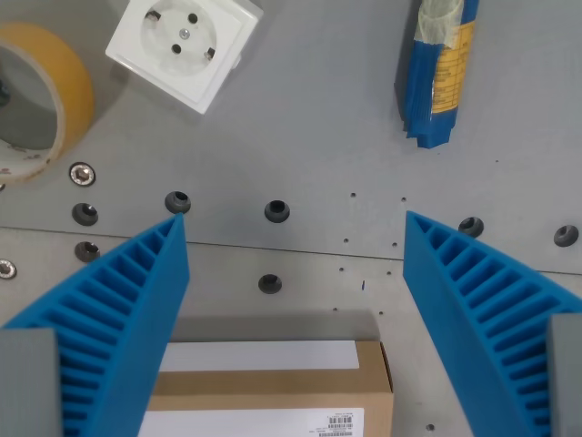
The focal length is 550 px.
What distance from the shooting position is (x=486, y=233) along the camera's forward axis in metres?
0.401

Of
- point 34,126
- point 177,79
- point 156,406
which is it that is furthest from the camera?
point 156,406

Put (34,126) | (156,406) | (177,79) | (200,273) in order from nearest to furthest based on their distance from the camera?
(177,79)
(34,126)
(156,406)
(200,273)

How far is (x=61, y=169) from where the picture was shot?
1.241ft

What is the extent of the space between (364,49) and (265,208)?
0.413ft

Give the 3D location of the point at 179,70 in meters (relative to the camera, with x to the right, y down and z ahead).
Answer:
(-0.063, -0.085, 0.306)

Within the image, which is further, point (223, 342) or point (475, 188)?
point (223, 342)

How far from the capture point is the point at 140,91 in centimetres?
35.5

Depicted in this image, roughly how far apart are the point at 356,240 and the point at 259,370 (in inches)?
4.70

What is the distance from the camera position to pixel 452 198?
1.275 feet

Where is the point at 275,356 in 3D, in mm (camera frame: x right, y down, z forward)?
(-14, 101, 420)

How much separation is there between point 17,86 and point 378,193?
0.808 feet

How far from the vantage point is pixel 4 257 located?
1.335 ft

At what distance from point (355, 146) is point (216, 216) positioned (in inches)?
4.32

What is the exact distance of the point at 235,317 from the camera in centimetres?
43.3

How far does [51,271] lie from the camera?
16.27 inches

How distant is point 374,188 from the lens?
38.5 centimetres

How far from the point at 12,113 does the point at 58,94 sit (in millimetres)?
73

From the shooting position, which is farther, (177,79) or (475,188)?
(475,188)

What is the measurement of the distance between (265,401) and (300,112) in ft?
0.660

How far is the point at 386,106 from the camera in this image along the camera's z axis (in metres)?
0.360

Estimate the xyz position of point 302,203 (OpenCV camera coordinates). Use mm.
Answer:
(6, -15, 390)

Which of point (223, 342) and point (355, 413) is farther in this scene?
point (223, 342)
